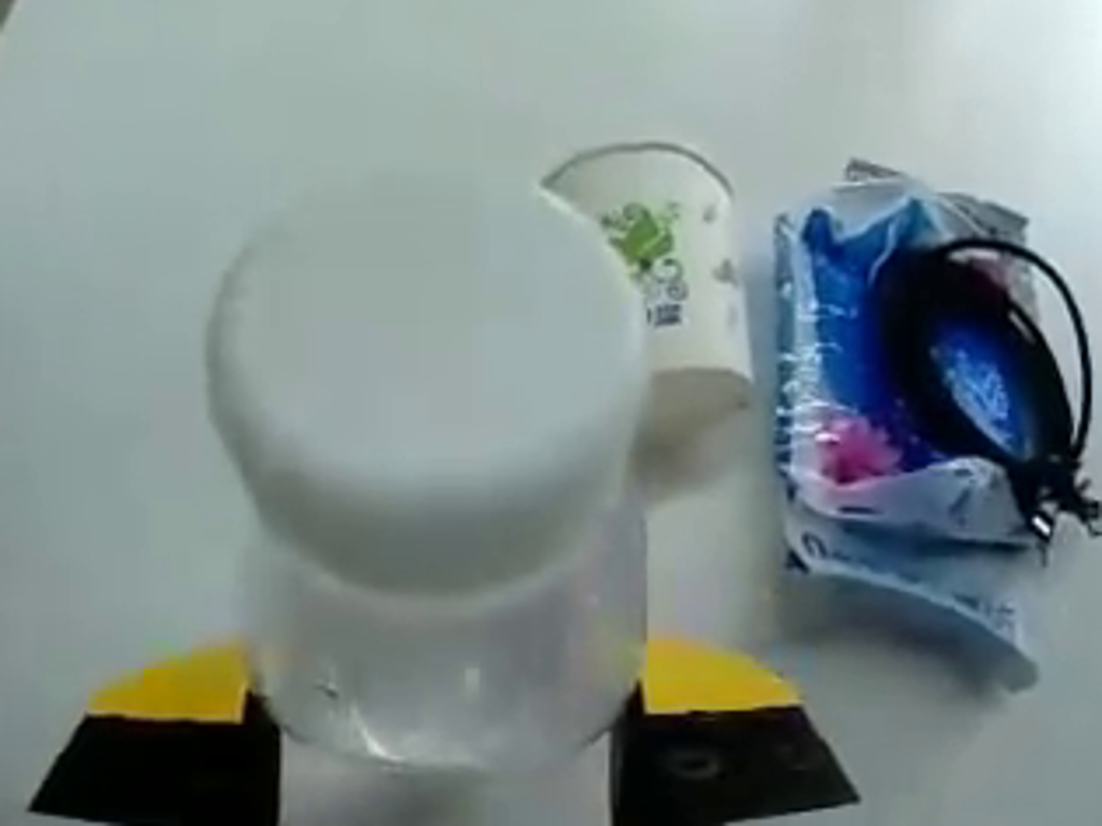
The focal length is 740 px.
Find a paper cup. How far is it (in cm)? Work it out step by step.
Position in the image: (659, 201)
Endpoints: (622, 146), (730, 416)
Apparent span = √((730 - 622)² + (416 - 146)²) = 291 px
Actual span ≈ 9.2 cm
Depth = focal length · actual span / apparent span = 740 · 9.2 / 291 = 23.4 cm
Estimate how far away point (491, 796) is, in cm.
17.2
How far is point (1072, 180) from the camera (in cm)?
32.9
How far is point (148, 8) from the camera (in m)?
0.445
